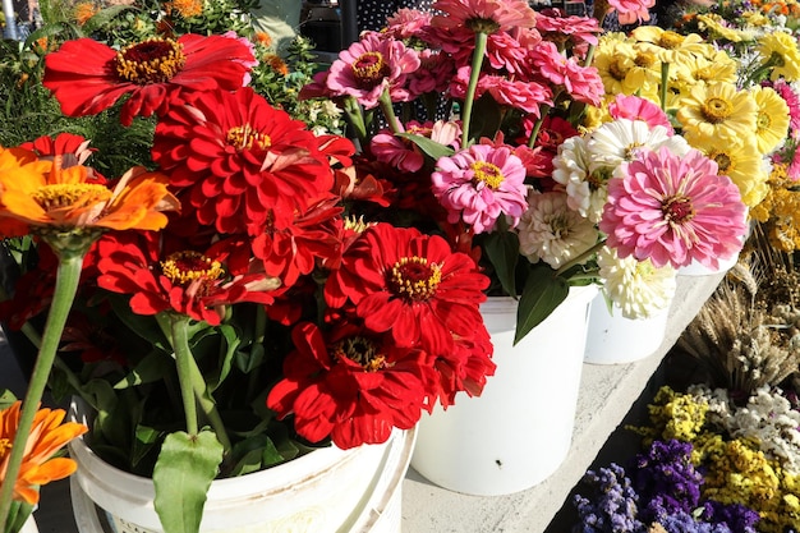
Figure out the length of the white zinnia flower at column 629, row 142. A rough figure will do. 0.08 meters
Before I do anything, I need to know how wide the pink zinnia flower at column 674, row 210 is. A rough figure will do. 0.10 meters
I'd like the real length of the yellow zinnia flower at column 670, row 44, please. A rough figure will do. 0.08 meters
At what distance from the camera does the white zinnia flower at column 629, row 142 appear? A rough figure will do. 0.84 meters
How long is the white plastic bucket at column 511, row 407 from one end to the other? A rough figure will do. 0.22 meters
